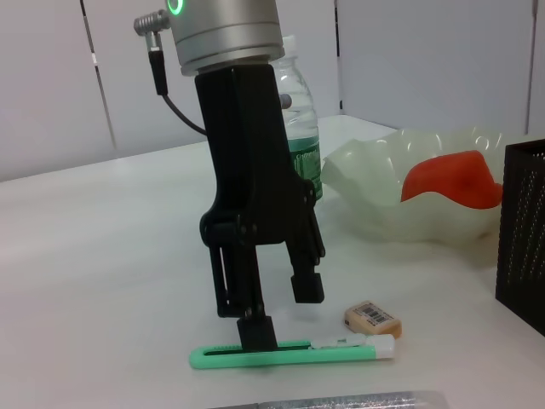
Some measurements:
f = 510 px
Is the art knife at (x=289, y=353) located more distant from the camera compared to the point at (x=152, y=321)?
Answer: no
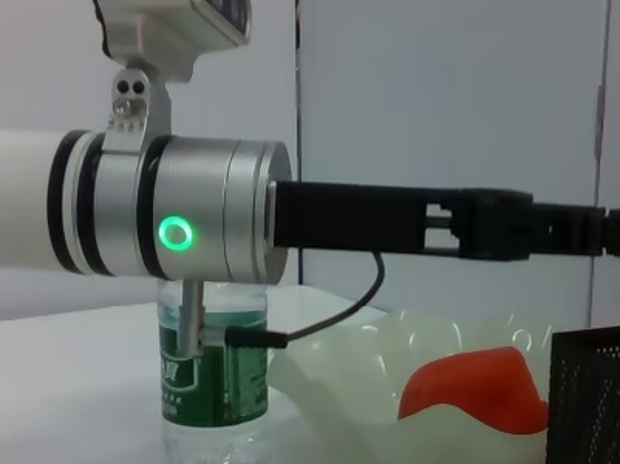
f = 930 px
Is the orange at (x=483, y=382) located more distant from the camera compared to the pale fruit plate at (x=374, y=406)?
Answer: no
